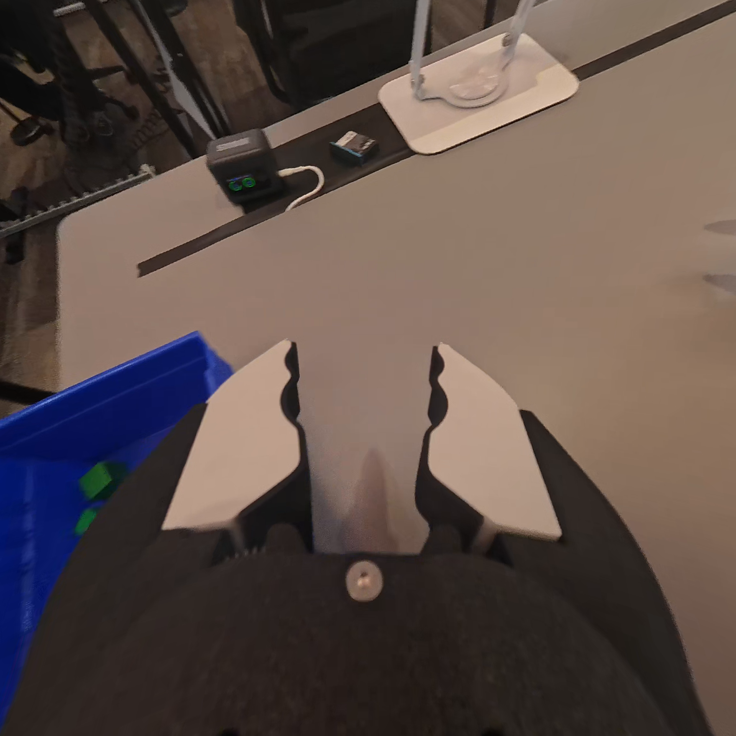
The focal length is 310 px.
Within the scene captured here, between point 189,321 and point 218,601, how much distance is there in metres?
0.381

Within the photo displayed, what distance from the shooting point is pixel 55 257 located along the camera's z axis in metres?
1.552

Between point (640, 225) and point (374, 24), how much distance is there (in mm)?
1092

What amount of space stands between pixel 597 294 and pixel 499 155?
0.213m

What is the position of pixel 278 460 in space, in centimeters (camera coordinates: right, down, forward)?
(-2.1, 2.2, 7.3)

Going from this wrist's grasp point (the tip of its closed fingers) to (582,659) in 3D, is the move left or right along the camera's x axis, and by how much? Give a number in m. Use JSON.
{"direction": "right", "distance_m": 0.030}

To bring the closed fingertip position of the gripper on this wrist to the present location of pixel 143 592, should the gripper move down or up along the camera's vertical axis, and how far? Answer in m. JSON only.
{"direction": "down", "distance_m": 0.047}

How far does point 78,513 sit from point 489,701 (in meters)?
0.390

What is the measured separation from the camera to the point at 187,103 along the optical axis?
1.351 meters

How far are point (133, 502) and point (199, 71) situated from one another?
2833mm

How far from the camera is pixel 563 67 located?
0.406 metres

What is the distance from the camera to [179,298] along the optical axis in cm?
38.0

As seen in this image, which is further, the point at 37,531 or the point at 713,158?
the point at 713,158

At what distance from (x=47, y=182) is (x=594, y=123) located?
2687 millimetres

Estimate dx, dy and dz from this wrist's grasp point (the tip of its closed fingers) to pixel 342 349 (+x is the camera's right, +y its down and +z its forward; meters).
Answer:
(-0.025, -0.010, 0.180)

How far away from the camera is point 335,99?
0.464m

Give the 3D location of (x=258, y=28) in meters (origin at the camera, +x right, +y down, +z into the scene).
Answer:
(-0.334, -1.036, 0.942)

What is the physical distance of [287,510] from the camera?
7.1 centimetres

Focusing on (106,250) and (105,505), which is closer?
(105,505)

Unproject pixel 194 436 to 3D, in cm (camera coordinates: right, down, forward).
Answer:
(-4.4, 1.7, 7.9)

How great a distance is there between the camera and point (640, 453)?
0.251 m

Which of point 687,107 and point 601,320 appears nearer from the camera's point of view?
point 601,320

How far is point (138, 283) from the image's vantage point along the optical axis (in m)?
0.398

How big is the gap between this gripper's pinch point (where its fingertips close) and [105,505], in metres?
0.104

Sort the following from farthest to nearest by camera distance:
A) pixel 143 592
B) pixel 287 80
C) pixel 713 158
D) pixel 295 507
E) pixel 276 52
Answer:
pixel 287 80 → pixel 276 52 → pixel 713 158 → pixel 295 507 → pixel 143 592

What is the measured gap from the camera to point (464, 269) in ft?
1.094

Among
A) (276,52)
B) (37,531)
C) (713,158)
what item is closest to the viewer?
(37,531)
